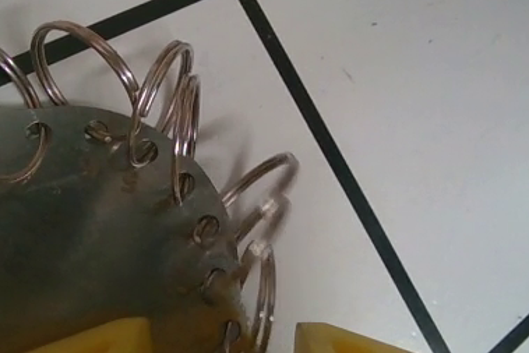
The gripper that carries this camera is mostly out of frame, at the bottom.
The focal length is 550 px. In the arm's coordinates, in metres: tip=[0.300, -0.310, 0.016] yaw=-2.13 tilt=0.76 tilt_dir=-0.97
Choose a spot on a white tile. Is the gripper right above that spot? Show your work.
White tile: pixel (445, 39)
Where the gripper would land: (210, 343)
Gap right in the picture ≈ 0.059 m
Gap up in the picture ≈ 0.068 m
Picture right, in the arm's axes = (cos(yaw), sin(yaw)) = (cos(-2.13), sin(-2.13)) = (-0.531, -0.848)
Picture up, in the arm's axes = (-sin(yaw), cos(yaw)) = (0.848, -0.531)
Move = gap right · picture right + gap up · picture up = 0.059 · (-0.531, -0.848) + 0.068 · (0.848, -0.531) = (0.026, -0.086) m
Goal = tip + move = (0.300, -0.310) + (0.026, -0.086) = (0.326, -0.396) m
Distance to move = √(0.026² + (-0.086)²) = 0.090 m
Lined up (within 0.02 m)? 0.090 ≥ 0.02, so no
